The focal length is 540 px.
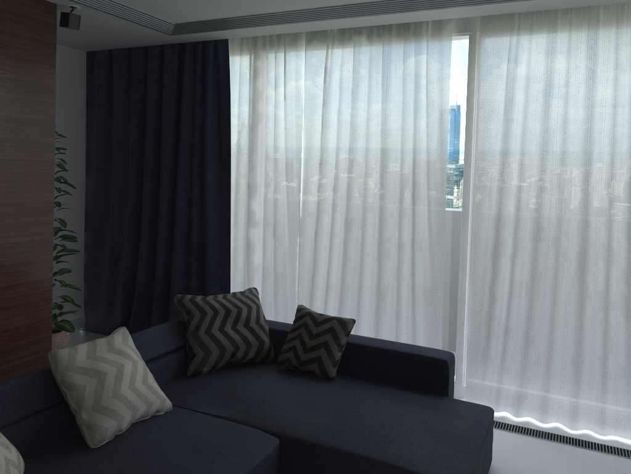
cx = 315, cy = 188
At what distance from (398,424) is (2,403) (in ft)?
5.77

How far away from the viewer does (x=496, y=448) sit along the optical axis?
3084 mm

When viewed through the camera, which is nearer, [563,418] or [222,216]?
[563,418]

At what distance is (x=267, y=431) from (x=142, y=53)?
339 cm

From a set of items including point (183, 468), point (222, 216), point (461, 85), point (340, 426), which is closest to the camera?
point (183, 468)

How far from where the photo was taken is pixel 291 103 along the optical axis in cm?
421

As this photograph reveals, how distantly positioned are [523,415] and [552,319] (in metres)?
0.66

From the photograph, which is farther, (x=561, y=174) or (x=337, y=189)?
(x=337, y=189)

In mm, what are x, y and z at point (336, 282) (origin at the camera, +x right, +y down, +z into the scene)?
(155, 706, 4093)

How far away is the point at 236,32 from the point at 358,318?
7.57 feet

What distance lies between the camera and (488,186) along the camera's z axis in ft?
11.6

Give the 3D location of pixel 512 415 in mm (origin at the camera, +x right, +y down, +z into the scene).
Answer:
(1257, 1446, 3476)

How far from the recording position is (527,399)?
345 centimetres

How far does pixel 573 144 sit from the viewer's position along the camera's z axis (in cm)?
334

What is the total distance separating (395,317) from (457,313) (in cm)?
43

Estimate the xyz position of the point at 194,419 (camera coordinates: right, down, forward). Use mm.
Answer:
(-588, 1121, 2645)

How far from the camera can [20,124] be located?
130 inches

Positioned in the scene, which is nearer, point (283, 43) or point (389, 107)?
point (389, 107)

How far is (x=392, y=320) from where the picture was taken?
12.8 ft

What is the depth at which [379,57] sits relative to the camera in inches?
154

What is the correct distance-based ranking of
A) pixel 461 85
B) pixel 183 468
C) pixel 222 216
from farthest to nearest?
pixel 222 216 → pixel 461 85 → pixel 183 468

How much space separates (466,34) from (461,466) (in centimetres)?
264

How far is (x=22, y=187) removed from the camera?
3338mm
